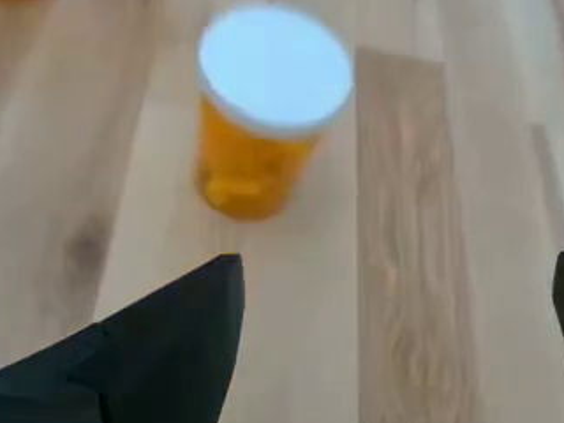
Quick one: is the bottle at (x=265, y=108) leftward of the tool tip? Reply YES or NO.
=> YES.
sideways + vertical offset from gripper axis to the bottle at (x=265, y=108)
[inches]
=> Left 1.4 in, then up 0.8 in.
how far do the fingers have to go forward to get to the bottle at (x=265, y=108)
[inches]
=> 2.2 in.
